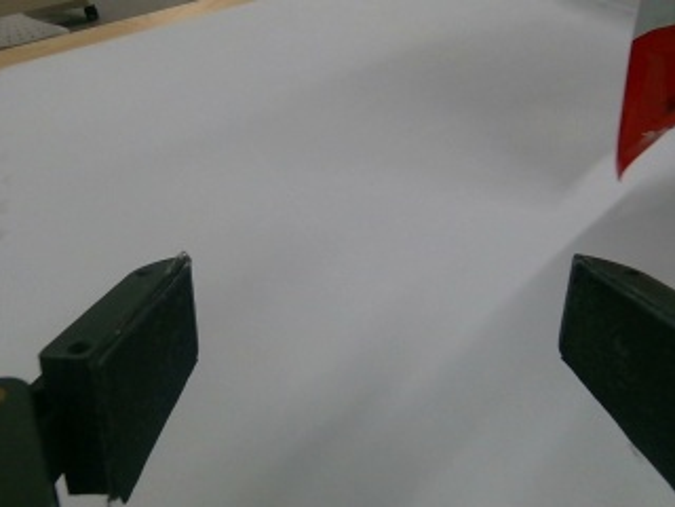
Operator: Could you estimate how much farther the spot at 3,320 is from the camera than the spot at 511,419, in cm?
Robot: 2.4 cm.
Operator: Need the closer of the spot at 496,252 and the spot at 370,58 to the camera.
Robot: The spot at 496,252.
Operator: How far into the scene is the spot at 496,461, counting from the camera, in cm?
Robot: 15.1 cm.
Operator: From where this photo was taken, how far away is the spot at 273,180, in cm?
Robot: 24.7 cm.
